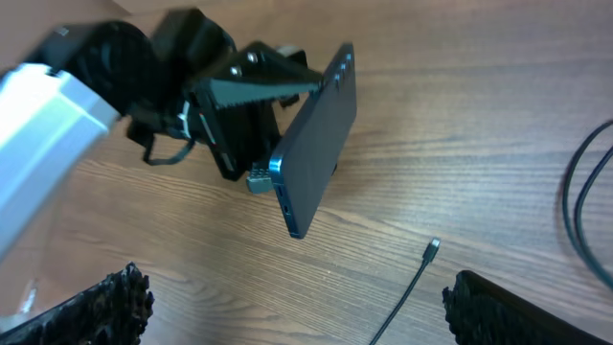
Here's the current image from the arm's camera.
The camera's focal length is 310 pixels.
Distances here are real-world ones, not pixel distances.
Next, the distance between the spot at (114,196) and the spot at (541,176). 29.6 in.
Next, the distance between the spot at (74,71) and the spot at (476,149). 15.8 in.
Next, the distance between the spot at (169,295) and the spot at (203,152). 10.2 in.
What is the depth value of the spot at (169,295)? 21.4 in.
Camera-to-spot at (541,176) range? 13.3 in.
What's the camera's distance to the spot at (300,140)? 7.4 in.
Looking at this photo, what's the depth of the spot at (476,149)? 14.7 in.
How much extra depth does the spot at (114,196) have over the spot at (203,152)? 3.9 in.
